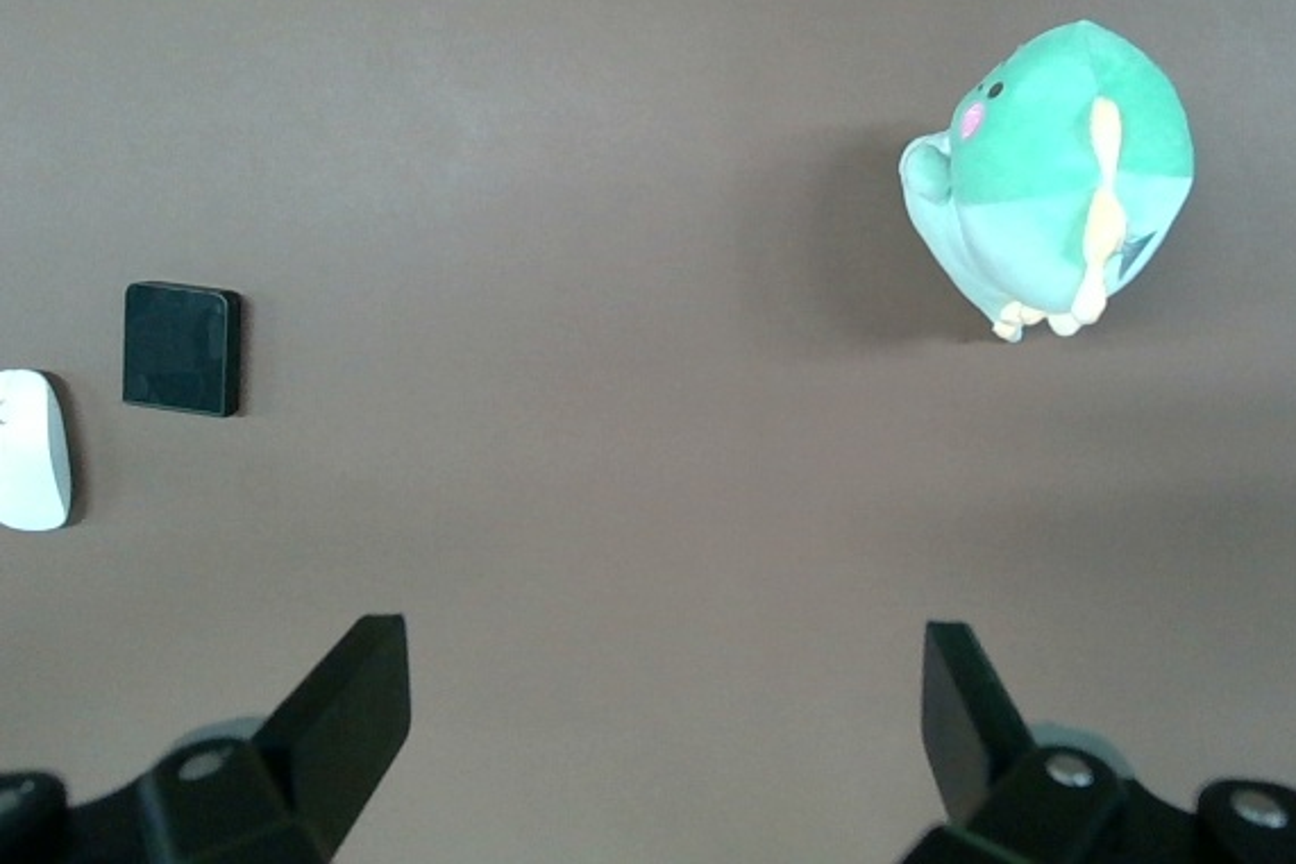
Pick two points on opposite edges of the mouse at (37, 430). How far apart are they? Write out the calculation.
Physical size ≈ 11.3 cm
Edges: (37, 373), (37, 531)
Size in pixels = 531 - 373 = 158 px
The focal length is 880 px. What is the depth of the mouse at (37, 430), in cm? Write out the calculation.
Depth = focal length * physical size / size in pixels = 880 * 11.3 / 158 = 62.9 cm
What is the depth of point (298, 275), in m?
0.582
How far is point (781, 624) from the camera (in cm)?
58.0
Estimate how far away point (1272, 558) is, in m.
0.548
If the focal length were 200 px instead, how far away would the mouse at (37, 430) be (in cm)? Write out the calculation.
Depth = focal length * physical size / size in pixels = 200 * 11.3 / 158 = 14.3 cm
